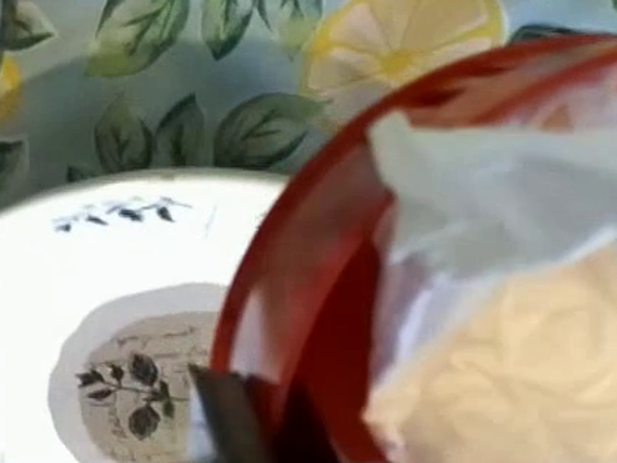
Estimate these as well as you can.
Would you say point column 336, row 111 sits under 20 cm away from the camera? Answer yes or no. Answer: no
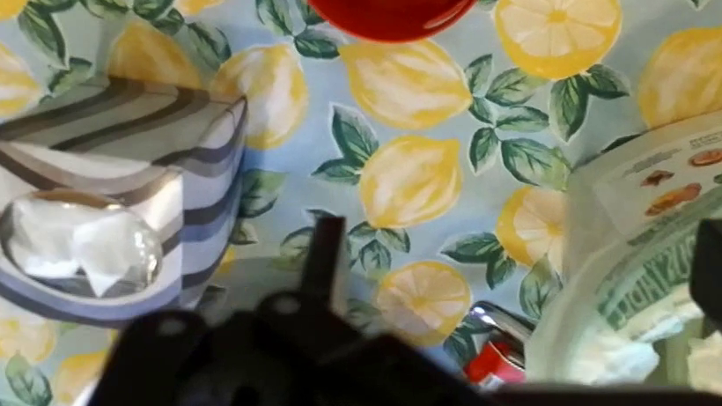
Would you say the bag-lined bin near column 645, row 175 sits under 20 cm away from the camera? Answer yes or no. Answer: no
